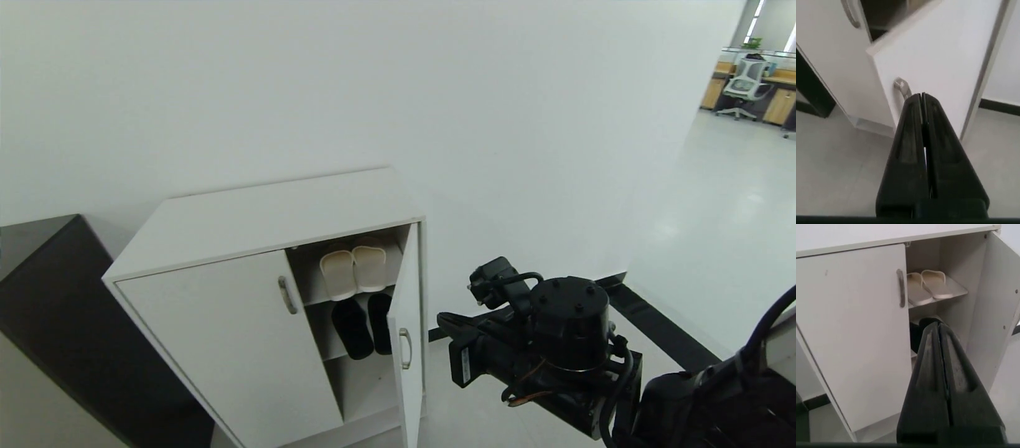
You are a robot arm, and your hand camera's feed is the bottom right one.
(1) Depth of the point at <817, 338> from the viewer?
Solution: 0.489 m from the camera.
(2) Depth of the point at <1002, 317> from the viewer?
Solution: 0.531 m from the camera.
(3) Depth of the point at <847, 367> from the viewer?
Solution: 0.574 m from the camera.
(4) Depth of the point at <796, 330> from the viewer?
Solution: 0.457 m from the camera.
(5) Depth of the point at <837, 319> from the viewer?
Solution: 0.478 m from the camera.
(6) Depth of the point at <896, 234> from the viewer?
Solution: 0.435 m from the camera.
